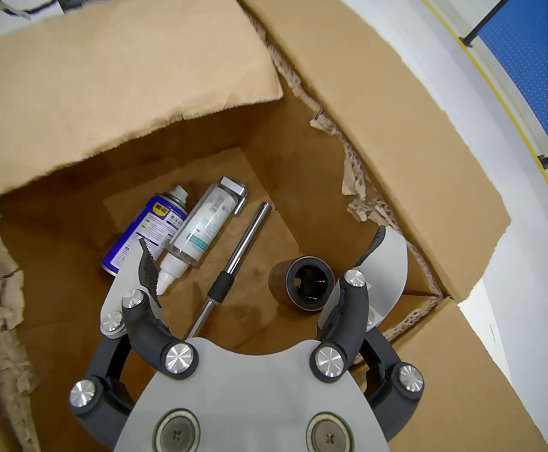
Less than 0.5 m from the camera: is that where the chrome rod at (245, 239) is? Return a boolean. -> True
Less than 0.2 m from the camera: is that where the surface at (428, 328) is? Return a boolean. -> True
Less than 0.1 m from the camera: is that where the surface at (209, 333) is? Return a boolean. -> False
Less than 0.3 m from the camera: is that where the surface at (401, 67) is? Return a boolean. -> True
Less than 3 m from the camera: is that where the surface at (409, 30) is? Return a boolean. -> True
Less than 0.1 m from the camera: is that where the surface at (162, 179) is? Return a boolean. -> False
